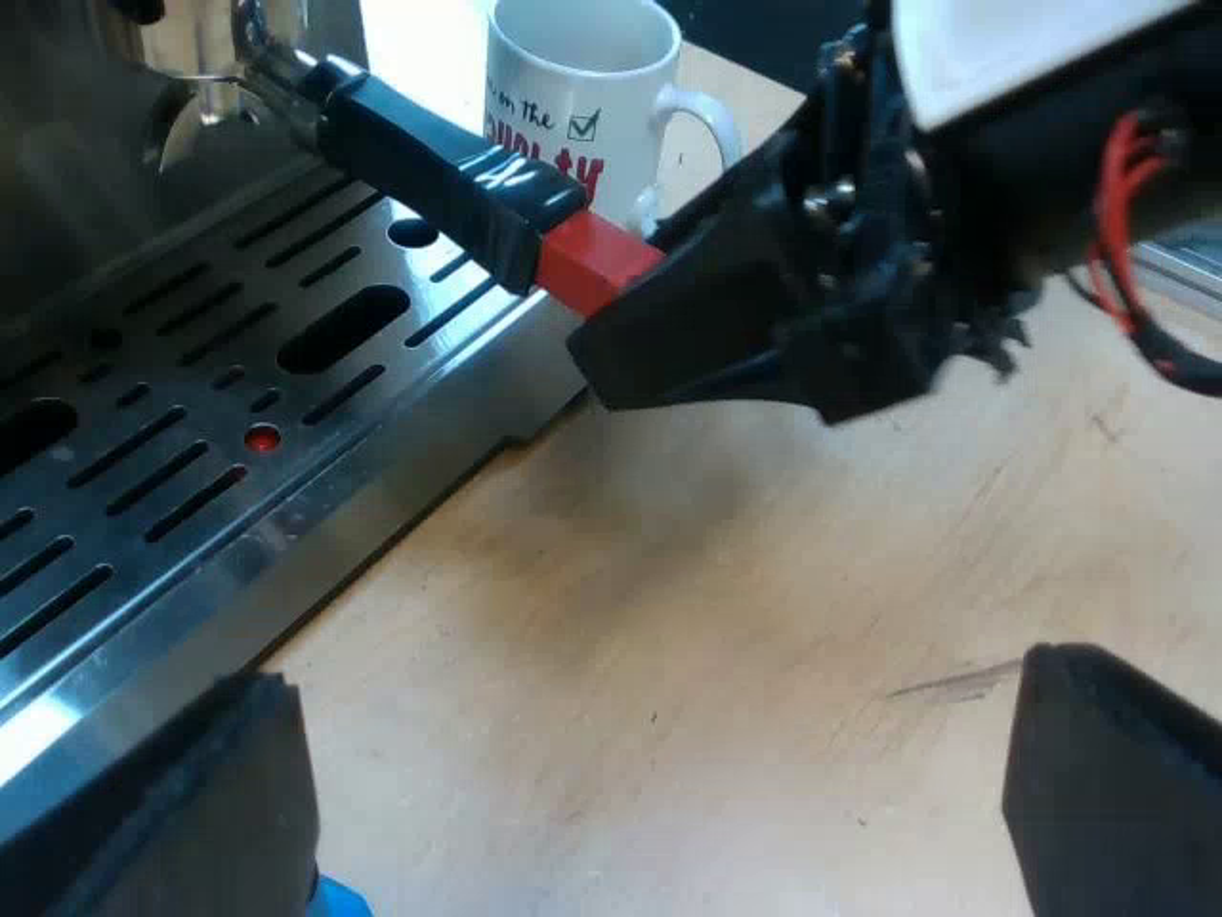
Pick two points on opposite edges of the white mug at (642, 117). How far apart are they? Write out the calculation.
Physical size ≈ 10.4 cm
Edges: (485, 117), (730, 117)
Size in pixels = 730 - 485 = 245 px
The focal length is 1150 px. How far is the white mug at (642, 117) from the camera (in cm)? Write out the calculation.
Depth = focal length · physical size / size in pixels = 1150 · 10.4 / 245 = 48.8 cm
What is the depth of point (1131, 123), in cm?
19.7
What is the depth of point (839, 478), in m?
0.465
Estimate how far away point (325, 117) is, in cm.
31.0
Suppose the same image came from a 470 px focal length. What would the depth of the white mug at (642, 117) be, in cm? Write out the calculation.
Depth = focal length · physical size / size in pixels = 470 · 10.4 / 245 = 20.0 cm
